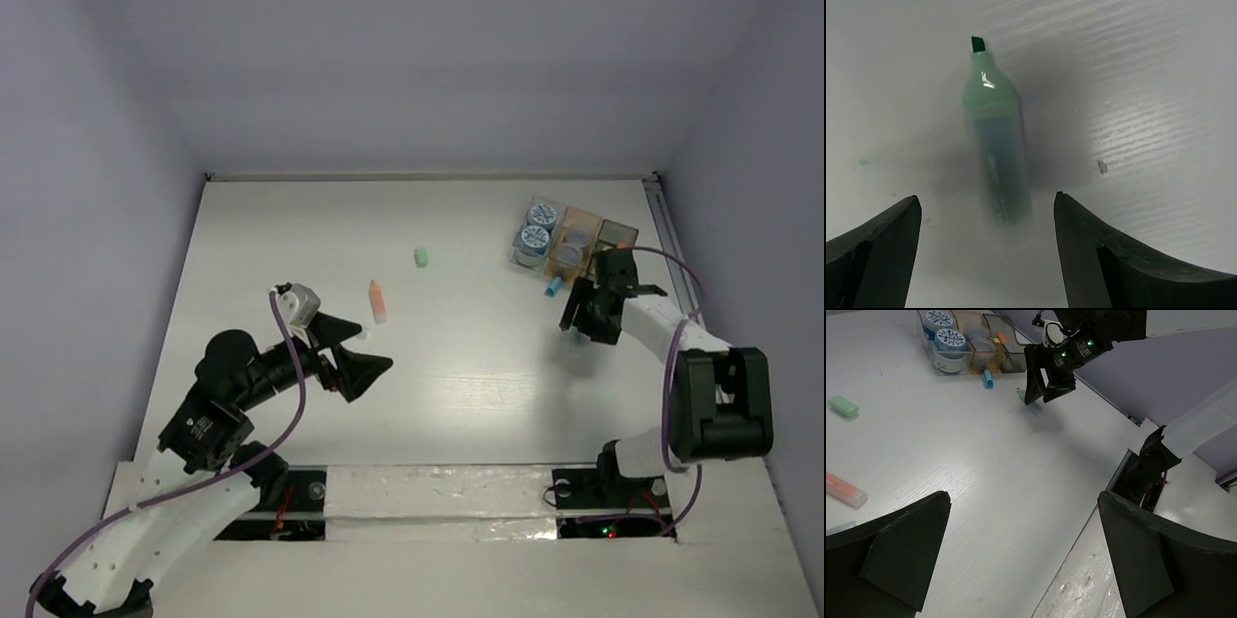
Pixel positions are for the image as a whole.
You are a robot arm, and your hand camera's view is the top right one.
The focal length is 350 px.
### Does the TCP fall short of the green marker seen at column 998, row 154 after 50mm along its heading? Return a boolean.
false

